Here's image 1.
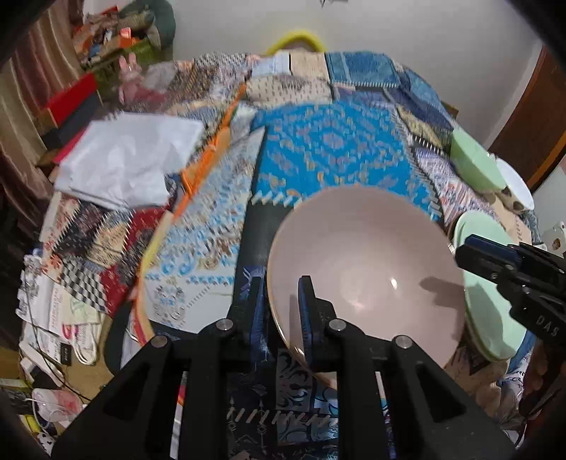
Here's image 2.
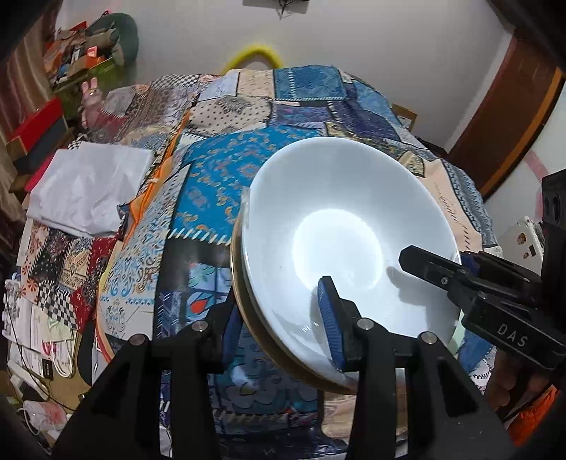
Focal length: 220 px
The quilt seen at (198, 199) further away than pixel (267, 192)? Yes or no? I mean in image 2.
Yes
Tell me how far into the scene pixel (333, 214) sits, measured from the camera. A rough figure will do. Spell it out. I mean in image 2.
One hundred fifty-three millimetres
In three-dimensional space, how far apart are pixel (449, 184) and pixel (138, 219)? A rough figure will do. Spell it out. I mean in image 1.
Four hundred ninety millimetres
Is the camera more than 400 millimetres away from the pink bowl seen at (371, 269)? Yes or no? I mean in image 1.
No
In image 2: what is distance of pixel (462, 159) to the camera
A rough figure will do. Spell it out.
One thousand six hundred thirty-five millimetres
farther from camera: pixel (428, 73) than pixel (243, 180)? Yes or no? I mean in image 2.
Yes
